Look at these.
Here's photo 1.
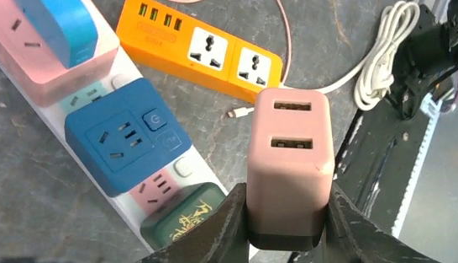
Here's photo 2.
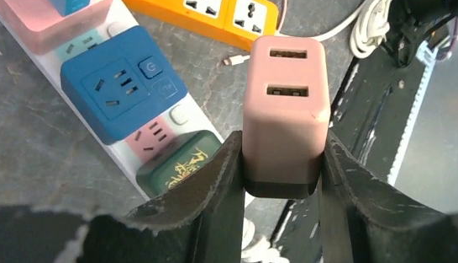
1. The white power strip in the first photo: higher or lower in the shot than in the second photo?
lower
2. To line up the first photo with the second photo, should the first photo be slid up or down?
up
